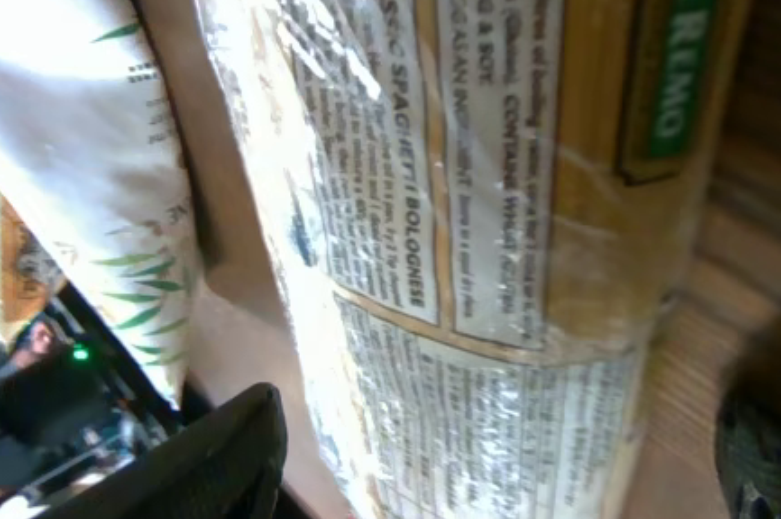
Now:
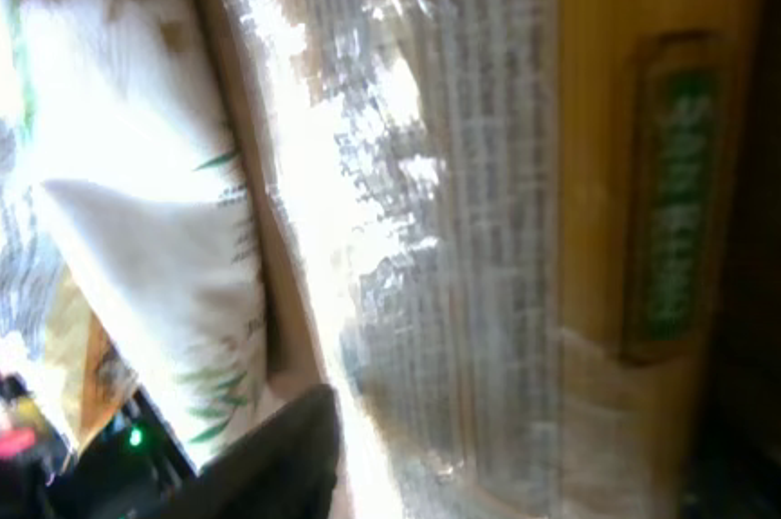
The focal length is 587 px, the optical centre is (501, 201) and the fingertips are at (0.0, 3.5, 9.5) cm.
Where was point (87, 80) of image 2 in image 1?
out of view
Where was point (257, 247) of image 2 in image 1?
[175, 129]
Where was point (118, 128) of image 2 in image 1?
out of view
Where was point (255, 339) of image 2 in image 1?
[182, 226]
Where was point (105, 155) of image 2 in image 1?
out of view
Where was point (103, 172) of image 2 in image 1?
out of view
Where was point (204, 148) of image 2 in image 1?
[103, 17]
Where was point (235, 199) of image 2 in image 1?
[144, 76]
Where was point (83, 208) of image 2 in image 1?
out of view
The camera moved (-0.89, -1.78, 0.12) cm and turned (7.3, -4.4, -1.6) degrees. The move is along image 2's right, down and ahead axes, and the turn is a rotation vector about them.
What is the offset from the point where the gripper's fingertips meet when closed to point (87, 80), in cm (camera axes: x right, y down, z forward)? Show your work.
Match in image 1: out of view, so can't triangulate
Estimated depth ≈ 15.9 cm
Right of the camera ≈ -11.4 cm
Down from the camera ≈ -3.3 cm
From the fingertips = (right, down, depth) − fingertips = (-11.4, -3.3, 15.9) − (0.0, 3.5, 9.5) = (-11.4, -6.8, 6.4) cm
Is that point where the fingertips would close? no
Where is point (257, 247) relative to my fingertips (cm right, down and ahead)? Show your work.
Match in image 1: (175, 129)
Lens distortion: small
Corrected for the turn = (175, 129) rotated by (-7.3, 4.4, 1.6) degrees = (235, 197)
Shift in y = 197 − 247 = -50 px
Pixels from centre = 197 − 201 = -4 px
Depth = (focal length × move down − pixels from centre × move ahead) / shift = (587 × (-1.78) − (-4) × 0.12) / (-50) = (-1044.86 − (-0.48)) / (-50) = -1044.38 / (-50) = 20.9 cm
Right of the camera = (x − centre x) × depth / focal length = (257 − 501) × 20.9 / 587 = -8.7 cm
Down from the camera = (y − centre y) × depth / focal length = (247 − 201) × 20.9 / 587 = 1.6 cm
From the fingertips = (right, down, depth) − fingertips = (-8.7, 1.6, 20.9) − (0.0, 3.5, 9.5) = (-8.7, -1.9, 11.4) cm
Is that point where the fingertips would close? no
